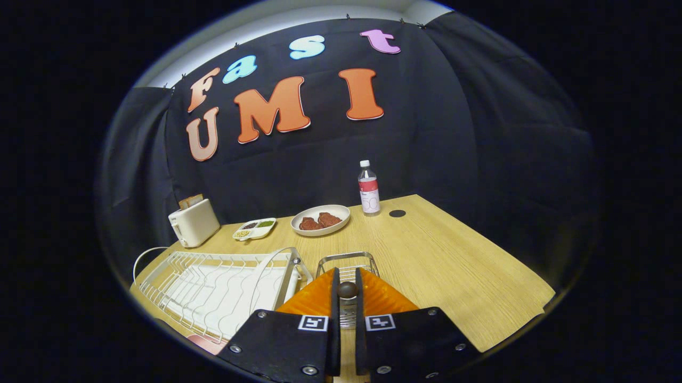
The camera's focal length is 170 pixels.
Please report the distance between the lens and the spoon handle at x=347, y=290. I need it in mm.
Approx. 100 millimeters.

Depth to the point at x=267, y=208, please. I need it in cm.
Approx. 73 centimeters.

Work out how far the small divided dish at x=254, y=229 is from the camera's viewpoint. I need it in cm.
Approx. 54 centimeters.

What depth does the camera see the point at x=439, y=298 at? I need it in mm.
Approx. 195 millimeters.

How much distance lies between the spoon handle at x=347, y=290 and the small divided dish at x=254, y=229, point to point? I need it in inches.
Approx. 22 inches.

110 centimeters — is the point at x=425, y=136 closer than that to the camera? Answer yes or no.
Yes.

